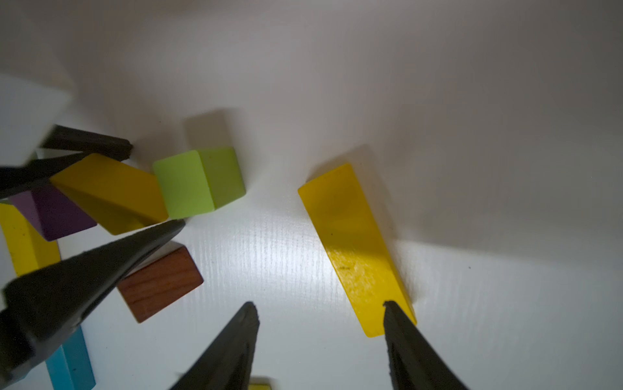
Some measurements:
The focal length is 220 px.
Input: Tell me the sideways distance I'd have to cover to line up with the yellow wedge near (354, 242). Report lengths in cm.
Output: Right: 1.9 centimetres
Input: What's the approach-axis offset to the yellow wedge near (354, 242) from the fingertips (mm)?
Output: Around 28 millimetres
